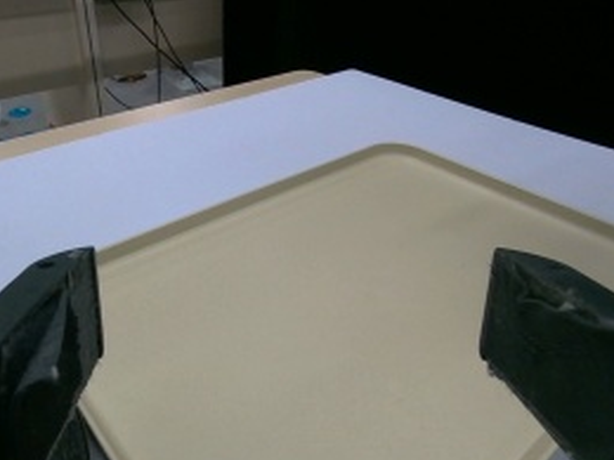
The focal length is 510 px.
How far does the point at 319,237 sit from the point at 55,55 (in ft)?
4.248

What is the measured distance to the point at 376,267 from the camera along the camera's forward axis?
37.4 cm

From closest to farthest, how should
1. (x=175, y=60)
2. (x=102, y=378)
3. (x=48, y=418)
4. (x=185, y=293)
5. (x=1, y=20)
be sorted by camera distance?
(x=48, y=418)
(x=102, y=378)
(x=185, y=293)
(x=1, y=20)
(x=175, y=60)

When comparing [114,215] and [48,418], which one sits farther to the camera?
[114,215]

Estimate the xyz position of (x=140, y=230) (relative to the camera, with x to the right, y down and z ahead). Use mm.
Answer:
(-130, 0, 390)

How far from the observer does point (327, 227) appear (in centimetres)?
41.1

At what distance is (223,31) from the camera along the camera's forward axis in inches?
57.35

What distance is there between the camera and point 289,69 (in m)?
1.455

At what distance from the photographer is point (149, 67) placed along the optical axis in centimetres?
152.2

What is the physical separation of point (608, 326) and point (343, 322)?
0.832 feet

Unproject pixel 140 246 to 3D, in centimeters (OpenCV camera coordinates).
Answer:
(-12.0, 1.2, 35.9)

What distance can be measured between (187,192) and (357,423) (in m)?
0.261

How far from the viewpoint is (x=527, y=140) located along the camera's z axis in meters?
0.588

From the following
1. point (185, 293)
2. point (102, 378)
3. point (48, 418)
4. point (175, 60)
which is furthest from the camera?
point (175, 60)

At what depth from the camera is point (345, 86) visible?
0.721 meters

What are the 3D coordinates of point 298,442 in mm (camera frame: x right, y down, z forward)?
(-4, 104, 248)

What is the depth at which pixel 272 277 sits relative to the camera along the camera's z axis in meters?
0.353

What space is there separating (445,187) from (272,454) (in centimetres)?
30.4

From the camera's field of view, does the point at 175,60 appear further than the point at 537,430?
Yes

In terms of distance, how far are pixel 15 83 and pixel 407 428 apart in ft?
4.695

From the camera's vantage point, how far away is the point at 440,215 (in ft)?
1.432

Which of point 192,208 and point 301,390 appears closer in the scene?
point 301,390

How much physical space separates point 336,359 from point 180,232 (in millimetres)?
159
